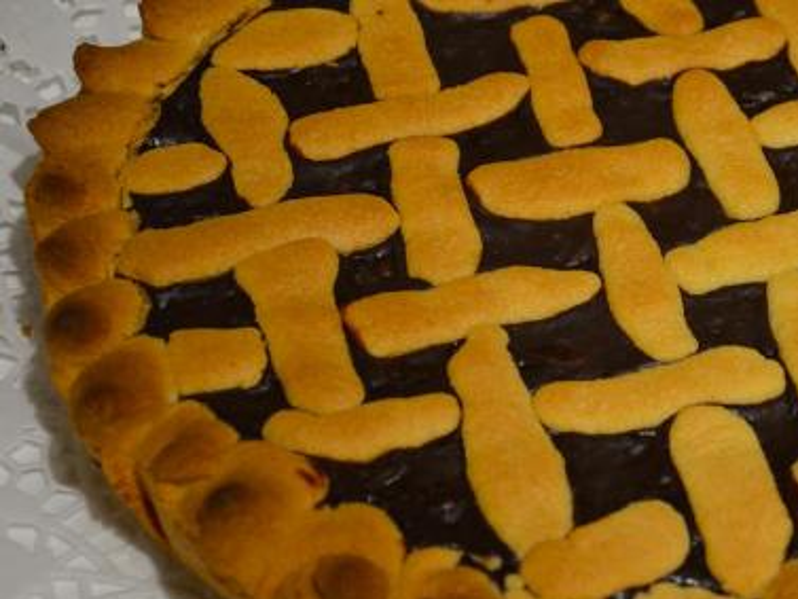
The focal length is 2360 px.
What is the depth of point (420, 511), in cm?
49.6
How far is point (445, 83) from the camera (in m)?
0.567
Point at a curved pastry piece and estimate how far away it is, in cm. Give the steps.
Location: (255, 236)
Edges: (119, 263), (392, 210)
Size in the image = sqrt((392 - 119)^2 + (263 - 210)^2) = 278 px
Actual size ≈ 6.3 cm
Distance from the camera = focal length * actual size / size in the image = 2360 * 6.3 / 278 = 53.5 cm
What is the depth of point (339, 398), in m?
0.508
